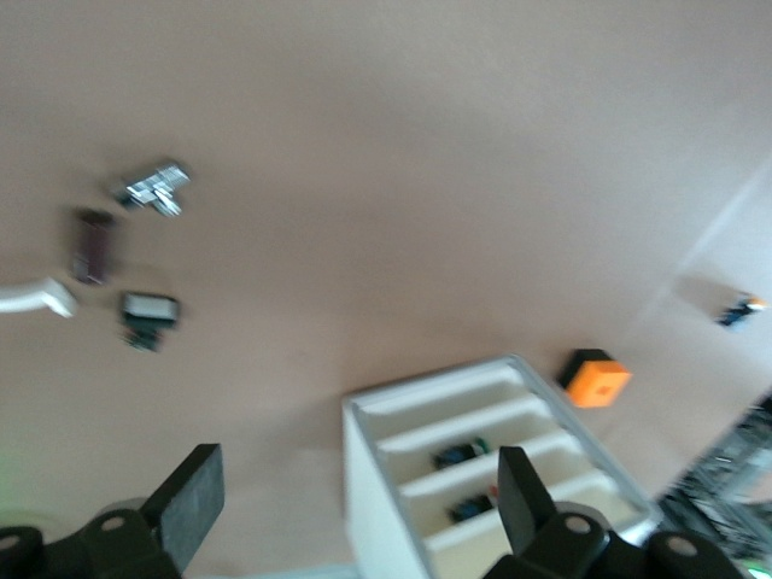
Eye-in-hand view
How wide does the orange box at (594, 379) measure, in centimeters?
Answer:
10.4
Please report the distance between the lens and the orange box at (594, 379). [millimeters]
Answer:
770
